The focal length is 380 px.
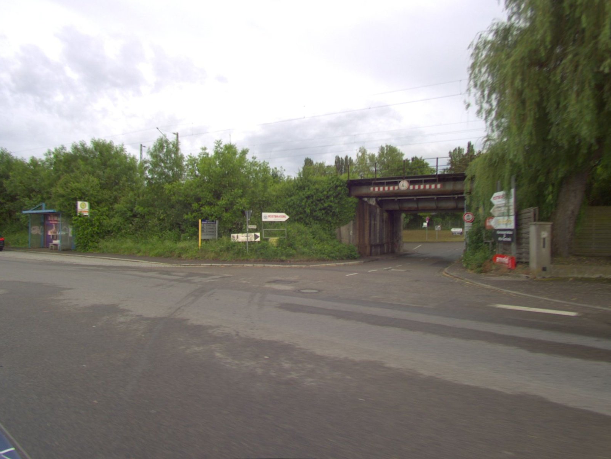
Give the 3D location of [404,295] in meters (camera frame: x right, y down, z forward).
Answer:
(2.18, 1.42, 8.65)

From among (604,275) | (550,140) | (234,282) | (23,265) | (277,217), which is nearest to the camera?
(234,282)

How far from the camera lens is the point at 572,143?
12285 mm

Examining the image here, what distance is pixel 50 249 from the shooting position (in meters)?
26.9

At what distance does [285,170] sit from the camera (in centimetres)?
3792

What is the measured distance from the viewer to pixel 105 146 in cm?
2951

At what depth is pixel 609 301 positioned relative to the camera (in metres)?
8.12

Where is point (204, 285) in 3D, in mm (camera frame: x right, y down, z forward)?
(-2798, 1498, 10364)

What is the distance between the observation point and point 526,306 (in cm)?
753

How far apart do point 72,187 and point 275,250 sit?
50.8 feet

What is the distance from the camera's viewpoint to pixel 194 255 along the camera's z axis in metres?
20.1

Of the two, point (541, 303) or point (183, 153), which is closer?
point (541, 303)

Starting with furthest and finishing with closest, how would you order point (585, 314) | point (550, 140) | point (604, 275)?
point (550, 140)
point (604, 275)
point (585, 314)

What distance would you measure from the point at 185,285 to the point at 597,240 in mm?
14684

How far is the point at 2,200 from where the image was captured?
33.2m

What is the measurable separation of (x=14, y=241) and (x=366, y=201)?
3065 centimetres

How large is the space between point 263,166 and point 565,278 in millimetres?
16367

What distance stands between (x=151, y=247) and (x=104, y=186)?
8829 mm

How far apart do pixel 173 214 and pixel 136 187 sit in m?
3.70

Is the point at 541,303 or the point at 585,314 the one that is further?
the point at 541,303

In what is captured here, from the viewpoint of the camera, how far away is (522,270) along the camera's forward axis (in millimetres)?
13686

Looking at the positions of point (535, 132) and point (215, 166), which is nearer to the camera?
point (535, 132)

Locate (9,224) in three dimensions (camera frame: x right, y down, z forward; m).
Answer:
(-28.28, -0.46, 34.47)
